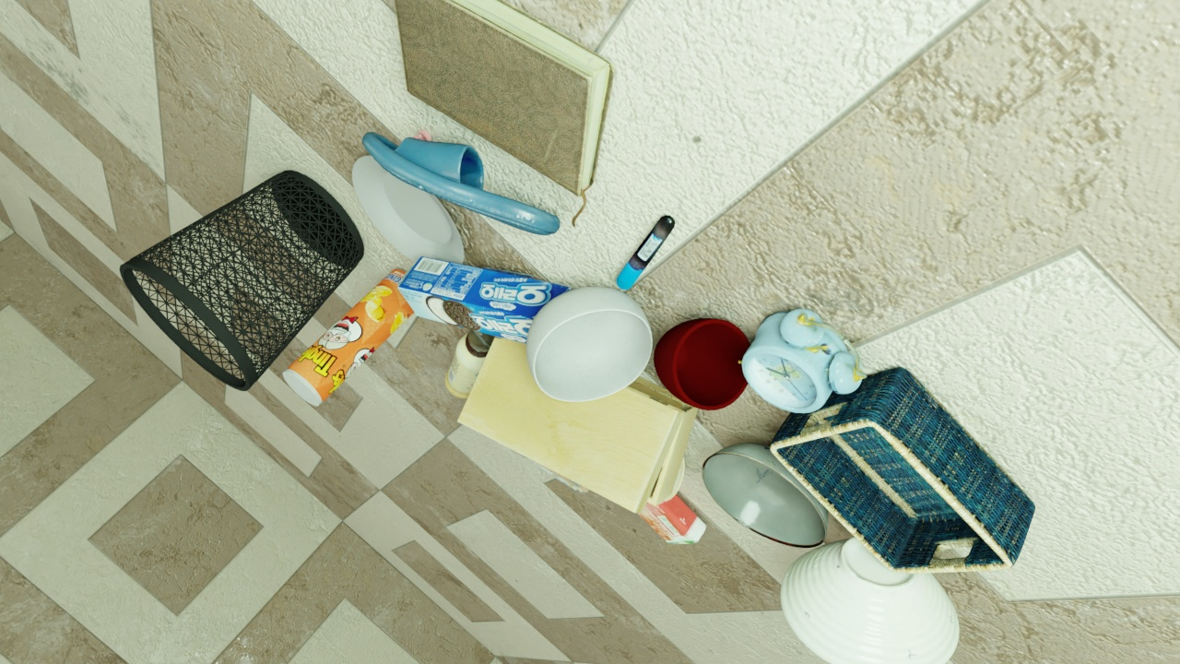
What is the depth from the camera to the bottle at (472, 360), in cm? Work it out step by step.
Opposite edges: (479, 331), (453, 395)
True size across the line of sight: about 9.5 cm
Size in the image = sqrt((479 - 453)^2 + (395 - 331)^2) = 69 px
Focal length: about 850 px
Depth = focal length * true size / size in the image = 850 * 9.5 / 69 = 117.0 cm
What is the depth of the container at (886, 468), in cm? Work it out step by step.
Opposite edges: (834, 395), (1006, 567)
True size across the line of sight: about 22.1 cm
Size in the image = sqrt((1006 - 834)^2 + (567 - 395)^2) = 243 px
Depth = focal length * true size / size in the image = 850 * 22.1 / 243 = 77.3 cm
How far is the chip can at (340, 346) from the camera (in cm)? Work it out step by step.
Opposite edges: (287, 384), (405, 270)
True size across the line of sight: about 22.0 cm
Size in the image = sqrt((405 - 287)^2 + (384 - 270)^2) = 164 px
Depth = focal length * true size / size in the image = 850 * 22.0 / 164 = 114.0 cm
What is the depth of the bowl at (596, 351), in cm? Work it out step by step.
Opposite edges: (525, 344), (653, 344)
True size across the line of sight: about 13.5 cm
Size in the image = 653 - 525 = 128 px
Depth = focal length * true size / size in the image = 850 * 13.5 / 128 = 89.6 cm
